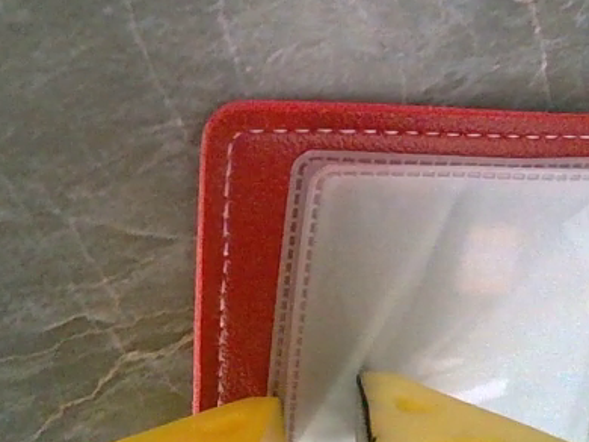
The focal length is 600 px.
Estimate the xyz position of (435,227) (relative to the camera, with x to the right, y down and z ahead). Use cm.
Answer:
(2.0, 0.1, 8.5)

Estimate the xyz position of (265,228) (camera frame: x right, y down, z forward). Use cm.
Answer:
(-0.4, 0.1, 8.1)

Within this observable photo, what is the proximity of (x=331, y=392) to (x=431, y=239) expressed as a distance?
1.13 inches

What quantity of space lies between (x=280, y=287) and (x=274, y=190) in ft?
0.047

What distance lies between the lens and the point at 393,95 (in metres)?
0.080

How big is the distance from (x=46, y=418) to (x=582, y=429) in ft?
0.309

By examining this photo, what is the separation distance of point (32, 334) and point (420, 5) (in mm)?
67

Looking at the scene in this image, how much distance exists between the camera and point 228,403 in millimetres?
91

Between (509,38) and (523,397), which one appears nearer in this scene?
(509,38)

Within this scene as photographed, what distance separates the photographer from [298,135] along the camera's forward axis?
77 mm

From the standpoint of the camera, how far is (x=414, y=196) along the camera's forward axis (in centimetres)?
8.2

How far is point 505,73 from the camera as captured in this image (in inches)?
3.28

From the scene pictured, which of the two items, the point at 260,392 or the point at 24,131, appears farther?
the point at 260,392

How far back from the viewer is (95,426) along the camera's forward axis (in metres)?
0.091

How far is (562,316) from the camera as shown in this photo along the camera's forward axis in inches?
3.87

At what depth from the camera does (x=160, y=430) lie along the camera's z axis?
7.6cm

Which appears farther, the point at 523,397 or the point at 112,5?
the point at 523,397

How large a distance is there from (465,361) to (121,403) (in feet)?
0.176

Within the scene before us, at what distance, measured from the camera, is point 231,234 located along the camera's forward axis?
80 mm

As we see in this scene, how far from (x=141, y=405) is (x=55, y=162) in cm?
4.1

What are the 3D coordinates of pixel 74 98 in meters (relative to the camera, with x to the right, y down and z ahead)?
(-0.025, -0.014, 0.068)
